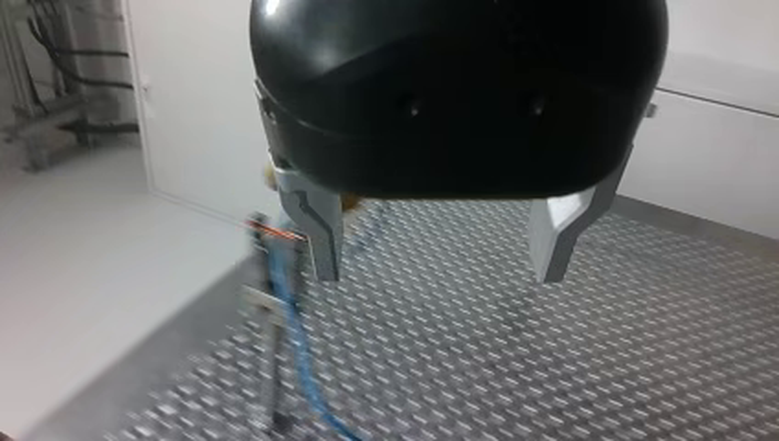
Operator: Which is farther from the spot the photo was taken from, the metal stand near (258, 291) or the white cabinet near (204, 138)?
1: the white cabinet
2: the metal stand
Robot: 1
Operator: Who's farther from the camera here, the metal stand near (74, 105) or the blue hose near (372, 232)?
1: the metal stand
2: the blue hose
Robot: 1
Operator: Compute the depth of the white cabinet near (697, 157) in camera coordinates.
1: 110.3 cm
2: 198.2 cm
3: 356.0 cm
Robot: 1
